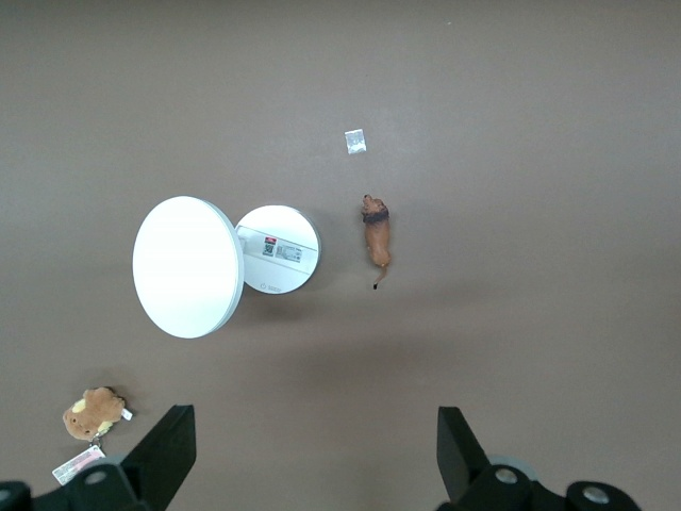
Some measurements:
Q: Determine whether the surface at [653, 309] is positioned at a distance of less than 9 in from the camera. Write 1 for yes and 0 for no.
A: 0
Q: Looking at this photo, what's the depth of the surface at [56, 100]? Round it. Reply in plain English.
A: The depth is 22 in.
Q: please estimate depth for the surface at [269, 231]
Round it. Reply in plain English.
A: Maybe 21 in.
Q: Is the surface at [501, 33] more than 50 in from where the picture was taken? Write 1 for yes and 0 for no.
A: 0
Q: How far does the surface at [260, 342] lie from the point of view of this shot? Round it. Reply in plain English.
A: Close to 23 in.
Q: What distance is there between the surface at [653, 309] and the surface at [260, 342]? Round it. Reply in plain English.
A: They're about 22 in apart.
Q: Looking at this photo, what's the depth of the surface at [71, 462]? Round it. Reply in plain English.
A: The camera is 24 in from the surface at [71, 462].
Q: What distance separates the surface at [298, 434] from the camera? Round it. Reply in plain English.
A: Depth: 24 in.
